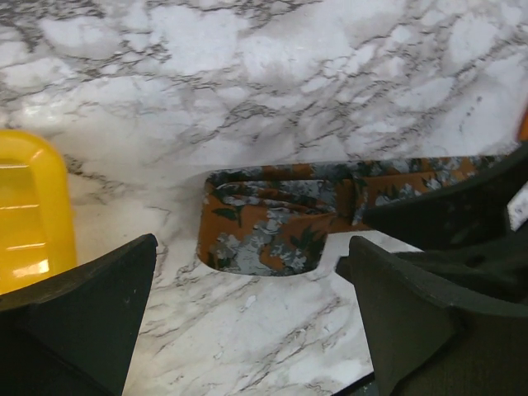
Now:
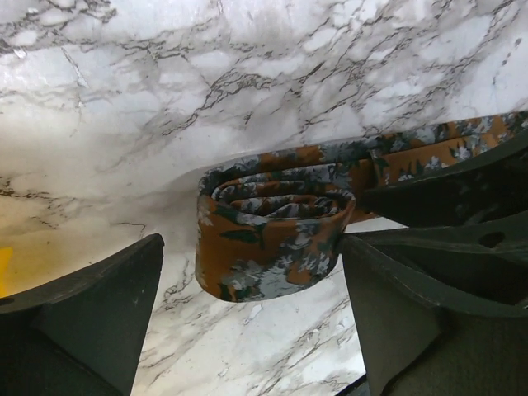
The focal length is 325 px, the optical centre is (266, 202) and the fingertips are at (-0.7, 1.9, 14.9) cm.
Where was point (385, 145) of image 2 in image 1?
[365, 169]
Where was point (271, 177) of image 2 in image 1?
[270, 185]
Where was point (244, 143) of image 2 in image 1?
[251, 156]
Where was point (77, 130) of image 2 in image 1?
[132, 133]
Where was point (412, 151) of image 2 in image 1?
[388, 177]
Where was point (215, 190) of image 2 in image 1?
[222, 184]
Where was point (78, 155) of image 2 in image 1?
[130, 151]
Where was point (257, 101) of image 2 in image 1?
[264, 125]
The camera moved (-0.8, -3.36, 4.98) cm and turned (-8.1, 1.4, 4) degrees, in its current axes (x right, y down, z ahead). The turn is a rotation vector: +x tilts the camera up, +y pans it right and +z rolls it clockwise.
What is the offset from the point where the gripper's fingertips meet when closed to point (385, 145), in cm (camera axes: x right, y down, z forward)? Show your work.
Same point in image 1: (365, 169)
Lens distortion: small
Without the rotation = (365, 169) rotated by (8.1, -1.4, -4) degrees = (355, 115)
Disparity in x = 355 - 385 = -30 px
Pixels from centre = 355 - 266 = 89 px
Depth = (focal length * move right - pixels from centre * move ahead) / disparity = (325 * (-0.8) - 89 * 4.98) / (-30) = (-260 - 443.22) / (-30) = -703.22 / (-30) = 23.4 cm
Right of the camera = (x - centre x) * depth / focal length = (385 - 266) * 23.4 / 325 = 8.6 cm
Down from the camera = (y - centre y) * depth / focal length = (145 - 202) * 23.4 / 325 = -4.1 cm
Offset = (right, down, depth) - fingertips = (8.6, -4.1, 23.4) - (-0.7, 1.9, 14.9) = (9.3, -6.0, 8.5) cm
Would closing now pinch that exact spot? no
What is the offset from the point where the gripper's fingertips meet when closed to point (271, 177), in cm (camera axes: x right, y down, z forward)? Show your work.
Same point in image 1: (270, 185)
Lens distortion: small
Without the rotation = (270, 185) rotated by (8.1, -1.4, -4) degrees = (259, 138)
Disparity in y = 138 - 177 = -39 px
Pixels from centre = 138 - 202 = -64 px
Depth = (focal length * move down - pixels from centre * move ahead) / disparity = (325 * (-3.36) - (-64) * 4.98) / (-39) = (-1092 - (-318.72)) / (-39) = -773.28 / (-39) = 19.8 cm
Right of the camera = (x - centre x) * depth / focal length = (271 - 266) * 19.8 / 325 = 0.3 cm
Down from the camera = (y - centre y) * depth / focal length = (177 - 202) * 19.8 / 325 = -1.5 cm
Offset = (right, down, depth) - fingertips = (0.3, -1.5, 19.8) - (-0.7, 1.9, 14.9) = (1.0, -3.4, 4.9) cm
Would closing now pinch that exact spot? no
